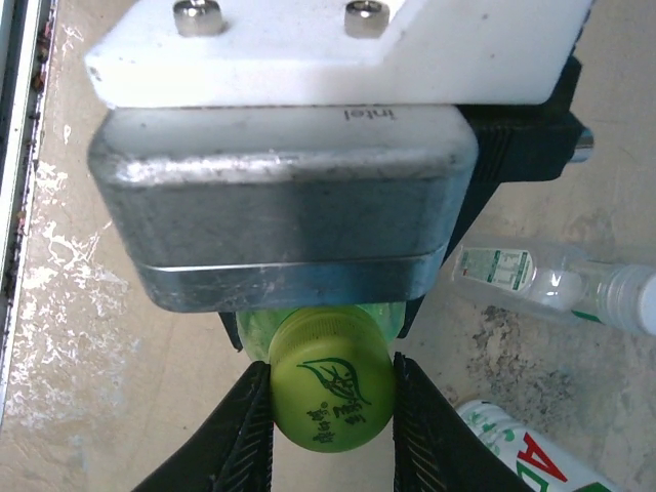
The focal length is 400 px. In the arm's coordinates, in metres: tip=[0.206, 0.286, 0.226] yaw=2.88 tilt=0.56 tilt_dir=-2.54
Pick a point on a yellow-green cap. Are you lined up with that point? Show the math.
Yellow-green cap: at (331, 363)
Spot straight below the gripper: (334, 380)
Gap right in the picture ≈ -0.005 m
Gap up in the picture ≈ 0.009 m
Picture right, in the arm's axes = (cos(yaw), sin(yaw)) = (cos(2.88), sin(2.88)) = (-0.966, 0.259)
Picture up, in the arm's axes = (-sin(yaw), cos(yaw)) = (-0.259, -0.966)
Move = gap right · picture right + gap up · picture up = -0.005 · (-0.966, 0.259) + 0.009 · (-0.259, -0.966) = (0.002, -0.010) m
New position = tip + move = (0.206, 0.286) + (0.002, -0.010) = (0.208, 0.276) m
Distance to move = √(0.002² + (-0.010)²) = 0.010 m
Lined up (within 0.02 m)? 0.010 < 0.02, so yes
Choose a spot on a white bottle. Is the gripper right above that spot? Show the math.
White bottle: at (543, 279)
Spot straight below the gripper: (334, 380)
Gap right in the picture ≈ 0.204 m
Gap up in the picture ≈ -0.007 m, ignoring height (the point only appears above the landing spot because of the viewpoint)
Picture right, in the arm's axes = (cos(yaw), sin(yaw)) = (cos(2.88), sin(2.88)) = (-0.966, 0.259)
Picture up, in the arm's axes = (-sin(yaw), cos(yaw)) = (-0.259, -0.966)
Move = gap right · picture right + gap up · picture up = 0.204 · (-0.966, 0.259) + (-0.007) · (-0.259, -0.966) = (-0.195, 0.060) m
New position = tip + move = (0.206, 0.286) + (-0.195, 0.060) = (0.011, 0.346) m
Distance to move = √((-0.195)² + 0.060²) = 0.204 m
Lined up (within 0.02 m)? 0.204 ≥ 0.02, so no
